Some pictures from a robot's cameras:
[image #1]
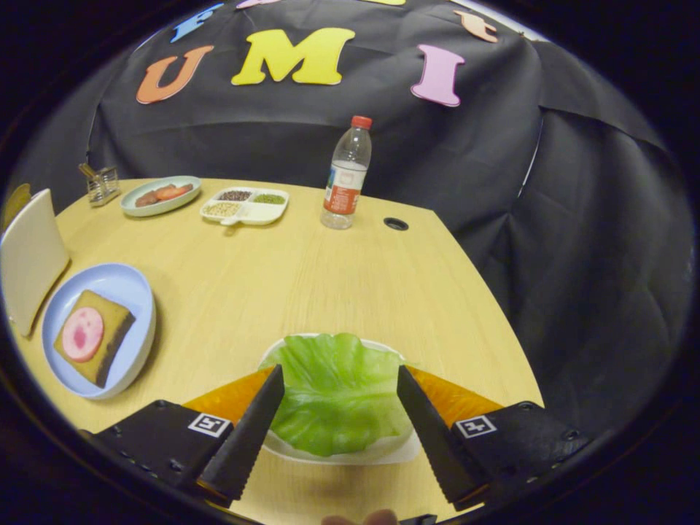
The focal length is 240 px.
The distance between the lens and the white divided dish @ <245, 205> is 42.3cm.
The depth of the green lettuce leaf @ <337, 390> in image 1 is 15.1cm.
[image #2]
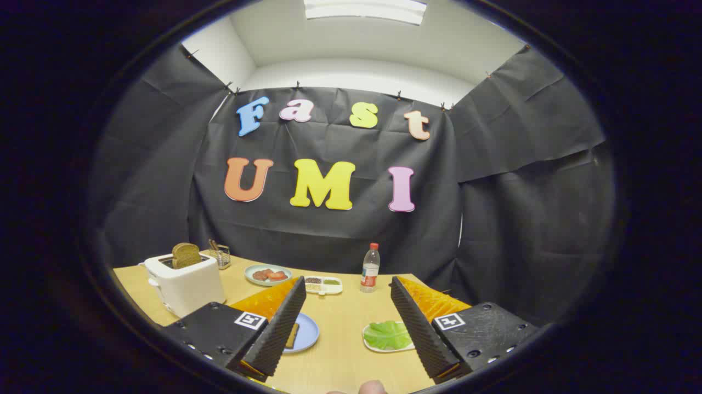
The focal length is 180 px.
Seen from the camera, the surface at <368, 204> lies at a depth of 101.8cm.
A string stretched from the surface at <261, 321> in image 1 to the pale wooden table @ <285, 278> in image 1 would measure 8.3cm.
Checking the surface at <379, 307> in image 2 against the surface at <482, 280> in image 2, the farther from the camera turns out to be the surface at <482, 280> in image 2.
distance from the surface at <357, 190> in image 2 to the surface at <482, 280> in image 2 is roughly 95.7cm
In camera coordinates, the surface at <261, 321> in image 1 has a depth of 23.3cm.
